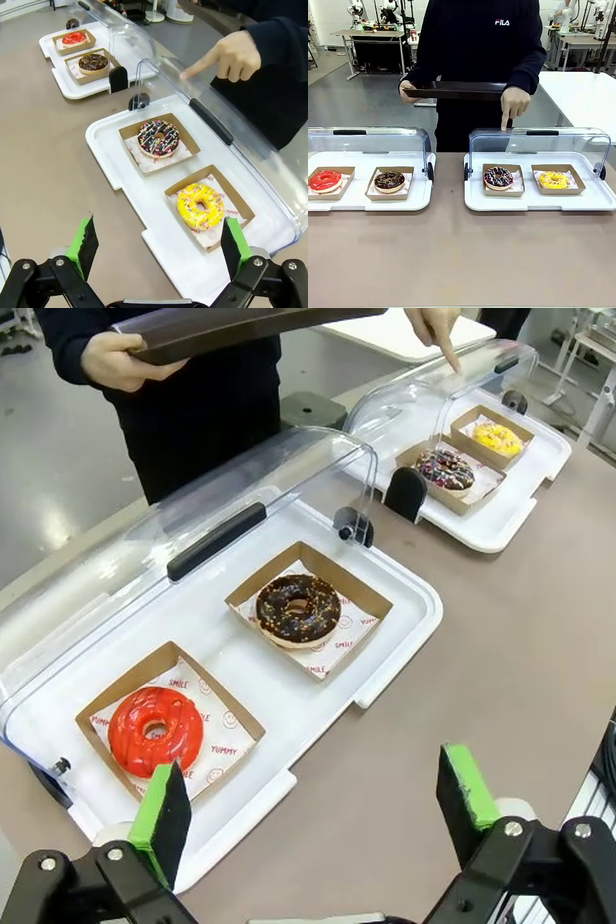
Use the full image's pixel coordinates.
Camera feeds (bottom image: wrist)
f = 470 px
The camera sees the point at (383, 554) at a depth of 567 mm.
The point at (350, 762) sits 444 mm from the camera.
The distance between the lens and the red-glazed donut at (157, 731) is 415 mm.
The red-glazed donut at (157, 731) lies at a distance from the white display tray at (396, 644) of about 274 mm.
